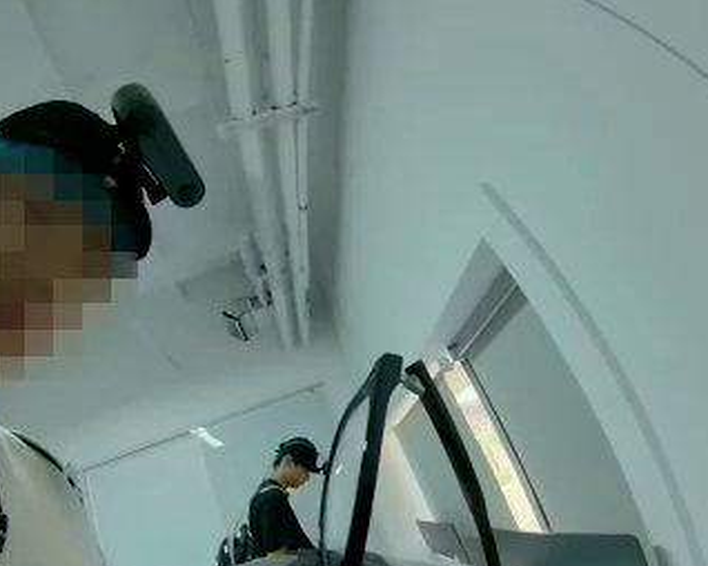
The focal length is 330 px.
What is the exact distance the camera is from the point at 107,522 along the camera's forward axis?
5.378 ft

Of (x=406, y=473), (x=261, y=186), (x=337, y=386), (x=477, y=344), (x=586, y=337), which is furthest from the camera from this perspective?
(x=337, y=386)

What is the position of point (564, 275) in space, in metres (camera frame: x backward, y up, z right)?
(-0.690, 0.037, 0.455)

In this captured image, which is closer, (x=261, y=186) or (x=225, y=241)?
(x=261, y=186)

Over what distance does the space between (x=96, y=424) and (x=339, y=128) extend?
2683 millimetres

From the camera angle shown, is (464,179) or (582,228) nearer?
(582,228)

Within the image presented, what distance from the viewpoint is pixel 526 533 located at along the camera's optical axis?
73.3 centimetres

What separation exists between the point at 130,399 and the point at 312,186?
212.0cm

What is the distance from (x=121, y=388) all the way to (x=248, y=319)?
1215 millimetres

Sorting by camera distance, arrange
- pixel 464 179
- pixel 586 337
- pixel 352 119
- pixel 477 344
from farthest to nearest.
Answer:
pixel 352 119 → pixel 477 344 → pixel 464 179 → pixel 586 337

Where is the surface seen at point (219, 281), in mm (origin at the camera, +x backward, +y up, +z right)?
(-3010, 48, -1226)

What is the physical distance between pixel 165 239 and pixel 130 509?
2.028 metres

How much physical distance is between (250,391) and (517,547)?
216.8 cm

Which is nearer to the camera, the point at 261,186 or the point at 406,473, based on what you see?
the point at 261,186

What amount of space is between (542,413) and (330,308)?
214.6cm

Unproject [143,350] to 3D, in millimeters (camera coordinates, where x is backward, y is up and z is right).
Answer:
(-2537, -491, -1792)

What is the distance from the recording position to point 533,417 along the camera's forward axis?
1099 mm

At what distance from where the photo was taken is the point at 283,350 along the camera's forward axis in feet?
8.994

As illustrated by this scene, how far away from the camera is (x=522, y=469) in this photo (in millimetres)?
1170

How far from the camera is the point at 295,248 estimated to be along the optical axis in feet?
7.136

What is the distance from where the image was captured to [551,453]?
3.324ft

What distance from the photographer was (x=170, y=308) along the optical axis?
2836mm

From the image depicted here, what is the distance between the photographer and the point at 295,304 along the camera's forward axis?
2616 mm
